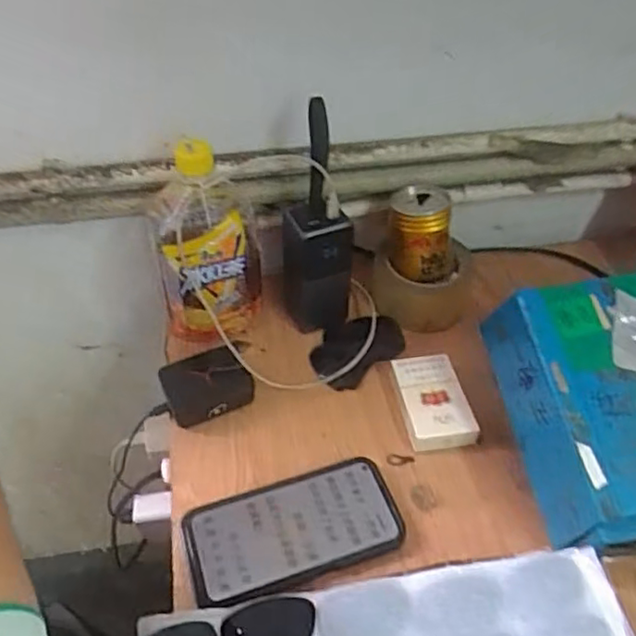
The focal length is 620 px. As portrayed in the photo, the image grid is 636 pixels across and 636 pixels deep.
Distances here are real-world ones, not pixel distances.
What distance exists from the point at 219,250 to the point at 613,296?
1.067 feet

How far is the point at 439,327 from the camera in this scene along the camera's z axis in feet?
2.141

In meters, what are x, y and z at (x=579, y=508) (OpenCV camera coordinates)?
(0.180, 0.132, 0.429)

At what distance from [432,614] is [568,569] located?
93 mm

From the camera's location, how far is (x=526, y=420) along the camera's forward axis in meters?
0.480

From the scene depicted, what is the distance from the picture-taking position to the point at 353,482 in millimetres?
511

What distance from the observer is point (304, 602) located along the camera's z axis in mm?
377

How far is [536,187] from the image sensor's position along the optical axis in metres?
0.687

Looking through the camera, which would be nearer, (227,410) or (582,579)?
(582,579)

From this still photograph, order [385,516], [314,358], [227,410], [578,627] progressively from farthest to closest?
[314,358] > [227,410] > [385,516] > [578,627]

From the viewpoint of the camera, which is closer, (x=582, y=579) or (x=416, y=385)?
(x=582, y=579)

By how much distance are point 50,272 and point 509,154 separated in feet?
1.616

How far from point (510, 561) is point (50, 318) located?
1.799 ft

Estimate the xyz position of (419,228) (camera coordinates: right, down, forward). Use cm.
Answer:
(9.7, -8.5, 59.2)

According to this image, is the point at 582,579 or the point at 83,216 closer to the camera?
the point at 582,579

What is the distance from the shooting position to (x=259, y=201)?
619mm

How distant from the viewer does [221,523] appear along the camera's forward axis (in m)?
0.487

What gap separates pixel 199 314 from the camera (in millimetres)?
583

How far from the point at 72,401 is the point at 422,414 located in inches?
19.27

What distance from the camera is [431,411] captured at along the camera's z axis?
0.550 metres

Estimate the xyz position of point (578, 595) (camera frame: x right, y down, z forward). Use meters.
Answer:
(0.159, 0.170, 0.380)

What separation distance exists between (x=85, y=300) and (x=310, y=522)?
372 millimetres

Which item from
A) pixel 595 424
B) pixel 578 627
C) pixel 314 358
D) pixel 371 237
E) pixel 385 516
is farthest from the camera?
pixel 371 237
